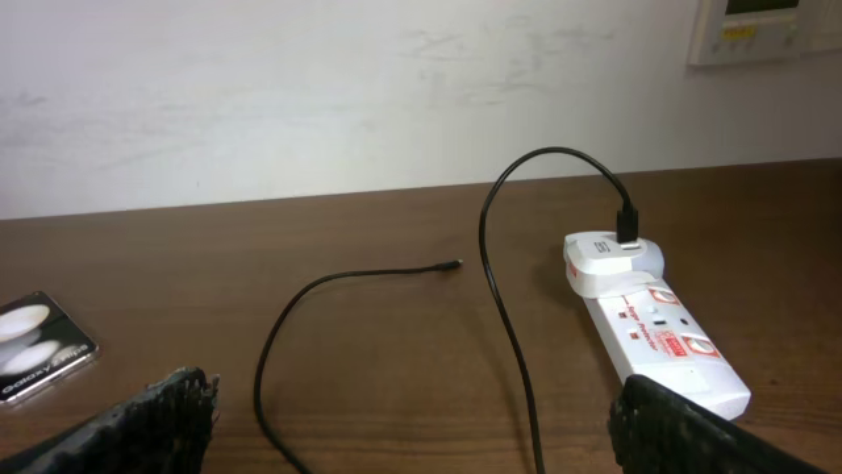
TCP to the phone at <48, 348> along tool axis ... 228 mm
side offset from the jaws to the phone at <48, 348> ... left 331 mm
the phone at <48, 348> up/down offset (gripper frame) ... down 177 mm
